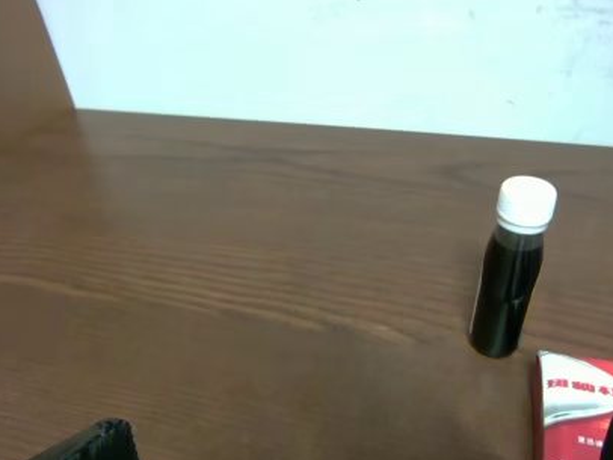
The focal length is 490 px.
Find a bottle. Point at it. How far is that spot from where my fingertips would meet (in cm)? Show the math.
Where the fingertips would meet: pixel (353, 441), depth ~ 9.5 cm
Bottle: pixel (527, 193), depth ~ 25.3 cm
Ahead = object depth - fingertip depth = 25.3 - 9.5 = 15.8 cm
Right of the fingertips ~ 8.8 cm
Down from the fingertips ~ -7.2 cm
Total distance = sqrt(ahead**2 + right**2 + down**2) = sqrt(15.8**2 + 8.8**2 + (-7.2)**2) = 19.5 cm
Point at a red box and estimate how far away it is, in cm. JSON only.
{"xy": [588, 388], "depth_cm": 25.7}
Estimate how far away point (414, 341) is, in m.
0.33
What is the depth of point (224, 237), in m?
0.43
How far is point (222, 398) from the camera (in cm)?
29.4
